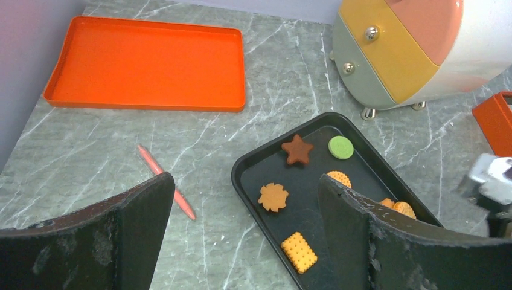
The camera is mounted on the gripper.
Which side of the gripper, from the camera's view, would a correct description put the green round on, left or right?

right

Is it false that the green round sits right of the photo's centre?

no

